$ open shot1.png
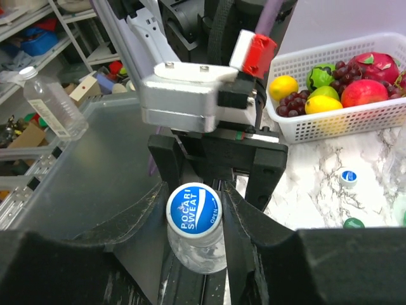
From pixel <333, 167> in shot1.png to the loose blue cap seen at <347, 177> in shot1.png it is 46 millimetres.
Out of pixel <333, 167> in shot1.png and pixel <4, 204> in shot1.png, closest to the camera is pixel <333, 167> in shot1.png.
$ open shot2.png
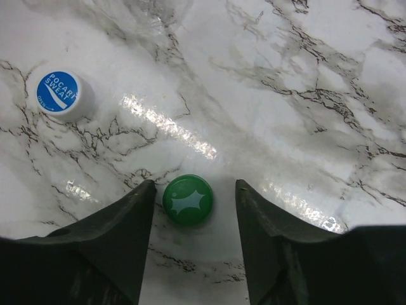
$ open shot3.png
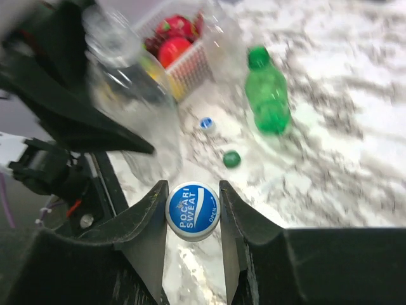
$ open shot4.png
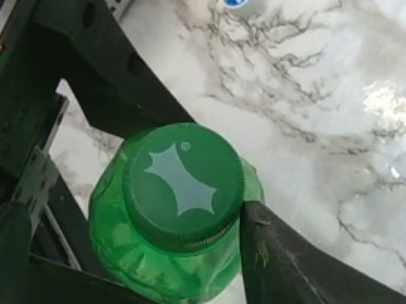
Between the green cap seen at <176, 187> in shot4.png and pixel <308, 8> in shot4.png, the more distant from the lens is pixel <308, 8> in shot4.png.
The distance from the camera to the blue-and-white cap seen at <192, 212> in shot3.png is 124 millimetres.
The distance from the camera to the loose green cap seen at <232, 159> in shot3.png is 427 millimetres.
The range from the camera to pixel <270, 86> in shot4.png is 415 millimetres.
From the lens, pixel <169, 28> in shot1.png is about 257 millimetres away.
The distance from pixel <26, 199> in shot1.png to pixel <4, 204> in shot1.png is 46 millimetres.
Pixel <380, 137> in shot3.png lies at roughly 366 millimetres from the camera.
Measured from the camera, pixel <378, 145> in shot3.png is 361 millimetres away.
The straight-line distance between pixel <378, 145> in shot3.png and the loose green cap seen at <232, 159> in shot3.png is 219 millimetres.
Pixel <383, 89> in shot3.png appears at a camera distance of 406 millimetres.
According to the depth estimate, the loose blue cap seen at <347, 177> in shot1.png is 460 millimetres from the camera.
